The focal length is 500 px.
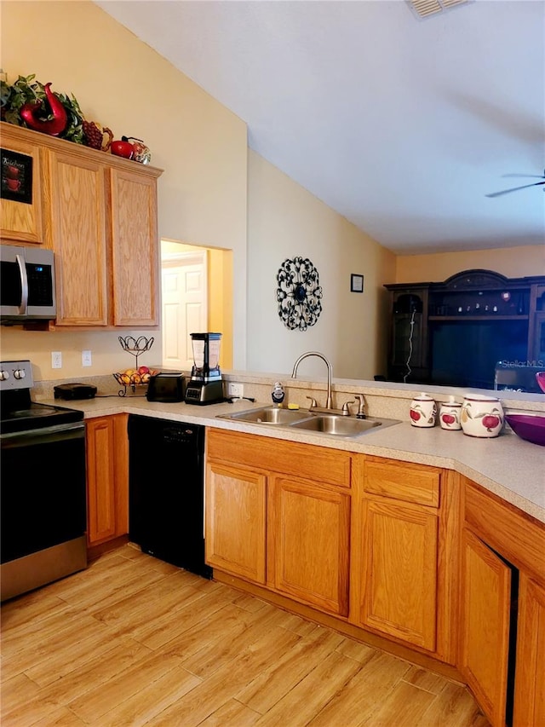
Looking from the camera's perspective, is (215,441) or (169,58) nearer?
(215,441)

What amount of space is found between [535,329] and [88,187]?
203 inches

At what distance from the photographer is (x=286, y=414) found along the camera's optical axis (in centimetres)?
286

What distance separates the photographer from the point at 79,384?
10.6 ft

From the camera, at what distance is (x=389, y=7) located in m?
2.94

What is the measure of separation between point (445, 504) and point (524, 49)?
2.82 m

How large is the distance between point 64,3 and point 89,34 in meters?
0.21

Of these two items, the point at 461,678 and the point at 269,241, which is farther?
the point at 269,241

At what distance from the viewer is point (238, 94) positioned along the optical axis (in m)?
4.12

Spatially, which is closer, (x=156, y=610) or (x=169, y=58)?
(x=156, y=610)

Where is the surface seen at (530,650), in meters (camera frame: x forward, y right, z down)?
(1.40, 0.72, 0.80)

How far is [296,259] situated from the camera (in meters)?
5.58

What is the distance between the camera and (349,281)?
6.45 metres

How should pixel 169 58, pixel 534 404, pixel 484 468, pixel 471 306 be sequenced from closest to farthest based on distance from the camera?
pixel 484 468
pixel 534 404
pixel 169 58
pixel 471 306

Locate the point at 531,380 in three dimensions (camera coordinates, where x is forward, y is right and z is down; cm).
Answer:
(495, 255, 17)

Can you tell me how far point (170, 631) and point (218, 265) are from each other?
324 centimetres

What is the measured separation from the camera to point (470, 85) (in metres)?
3.43

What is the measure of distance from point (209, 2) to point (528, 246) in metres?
4.77

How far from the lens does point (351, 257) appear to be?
253 inches

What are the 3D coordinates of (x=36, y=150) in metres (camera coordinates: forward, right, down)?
(2.67, -1.25, -1.13)

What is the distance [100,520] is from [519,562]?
226 cm

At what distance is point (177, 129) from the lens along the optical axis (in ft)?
13.0

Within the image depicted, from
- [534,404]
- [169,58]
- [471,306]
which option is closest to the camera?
[534,404]
